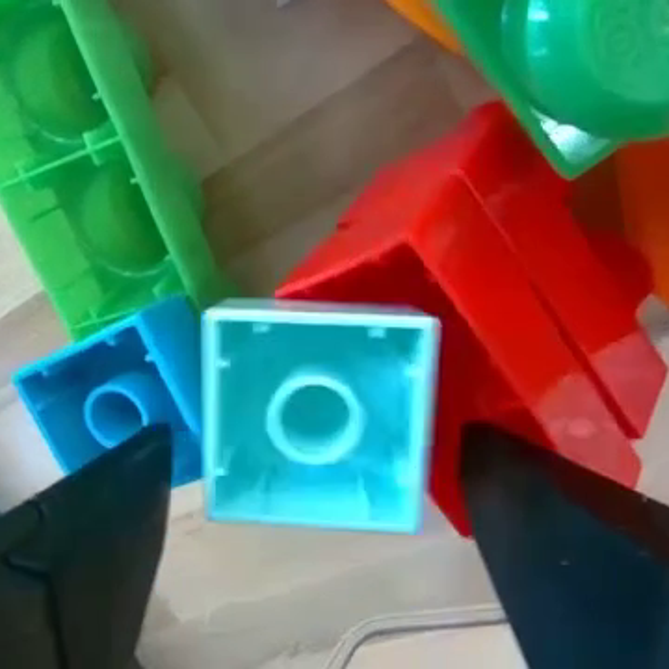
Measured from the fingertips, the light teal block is 2.2 centimeters away.
